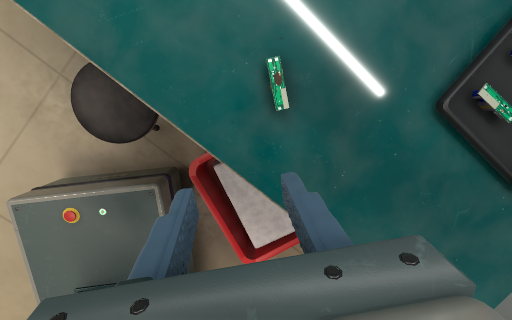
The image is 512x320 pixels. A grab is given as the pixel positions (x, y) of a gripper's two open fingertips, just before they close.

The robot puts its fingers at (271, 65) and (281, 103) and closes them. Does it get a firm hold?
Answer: No

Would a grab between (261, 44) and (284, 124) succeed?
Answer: Yes

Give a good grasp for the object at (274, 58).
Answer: [[257, 89], [295, 81]]

